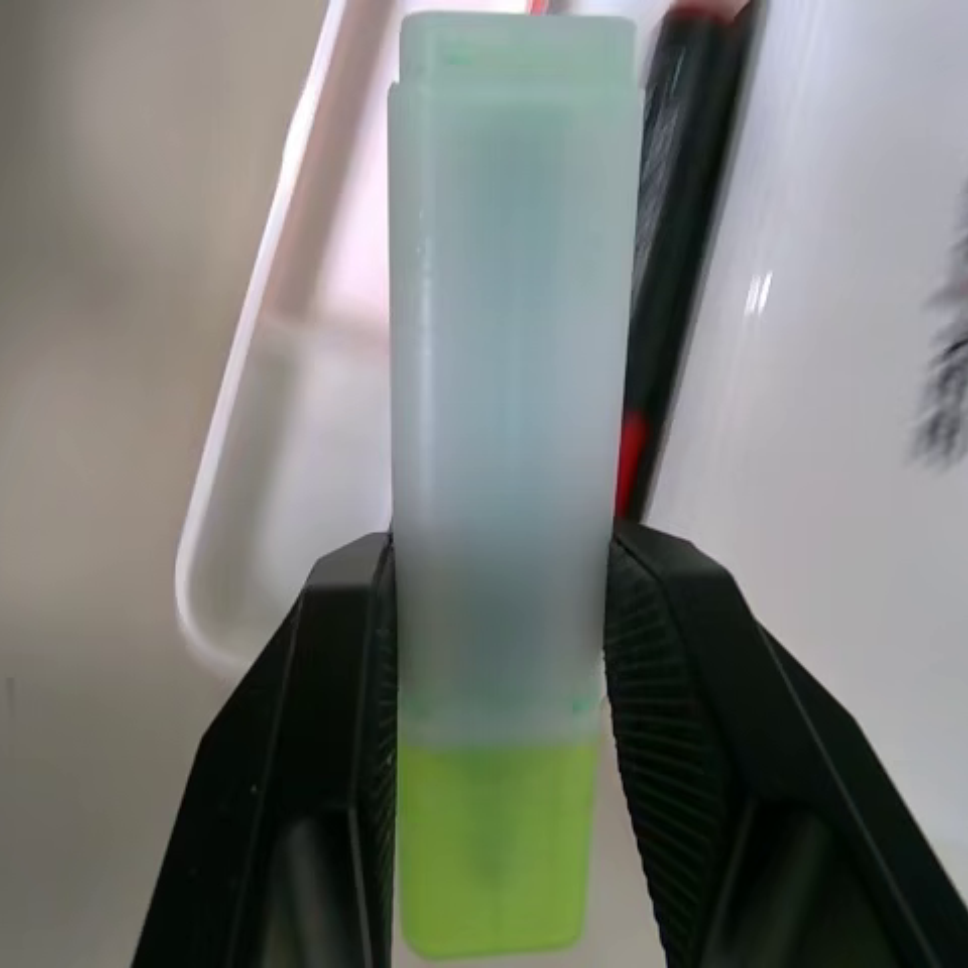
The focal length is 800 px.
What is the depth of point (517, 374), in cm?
8.3
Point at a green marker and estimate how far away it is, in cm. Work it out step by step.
Position in the image: (513, 109)
Edges: (394, 486), (614, 486)
Span in the image = 614 - 394 = 220 px
Physical span ~ 2.4 cm
Distance = focal length * physical span / span in the image = 800 * 2.4 / 220 = 8.7 cm
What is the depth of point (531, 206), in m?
0.081
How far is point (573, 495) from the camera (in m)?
0.086
